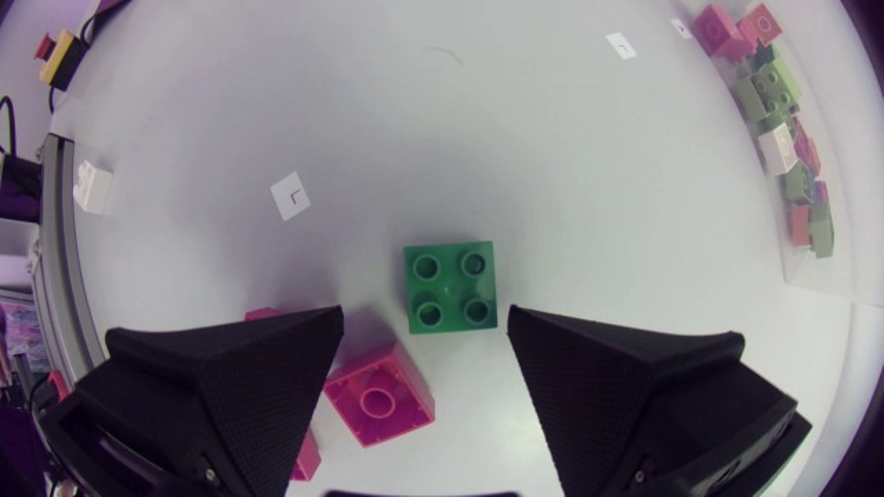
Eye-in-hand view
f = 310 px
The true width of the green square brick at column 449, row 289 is 0.031 m.
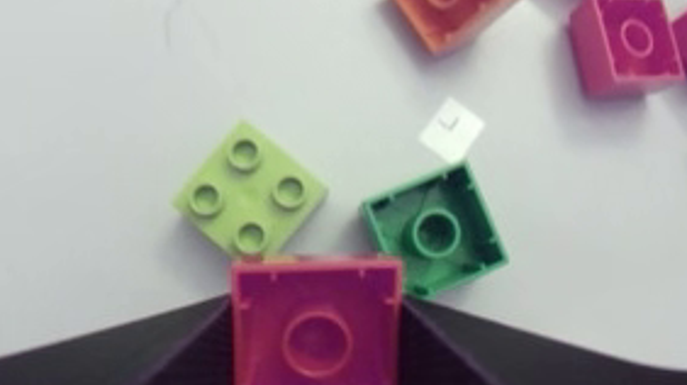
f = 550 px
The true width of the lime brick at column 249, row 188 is 0.032 m.
